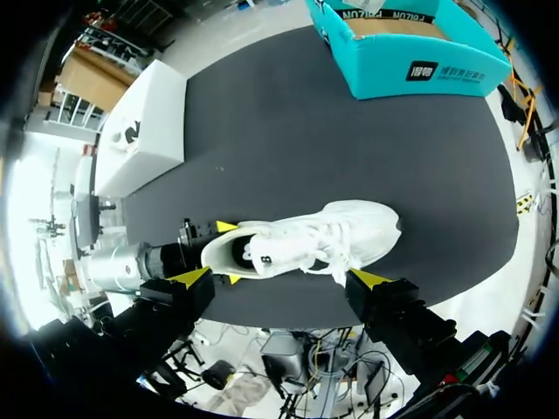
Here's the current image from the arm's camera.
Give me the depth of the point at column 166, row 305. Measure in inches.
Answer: 2.5 inches.
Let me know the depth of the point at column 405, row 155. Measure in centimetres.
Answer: 25.5 centimetres.
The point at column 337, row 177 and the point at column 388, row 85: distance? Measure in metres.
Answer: 0.194 metres.
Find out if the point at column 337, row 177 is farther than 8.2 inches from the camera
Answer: Yes.
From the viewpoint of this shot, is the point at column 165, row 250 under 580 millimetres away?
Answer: Yes.
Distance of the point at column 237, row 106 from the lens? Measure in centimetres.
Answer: 36.2 centimetres.
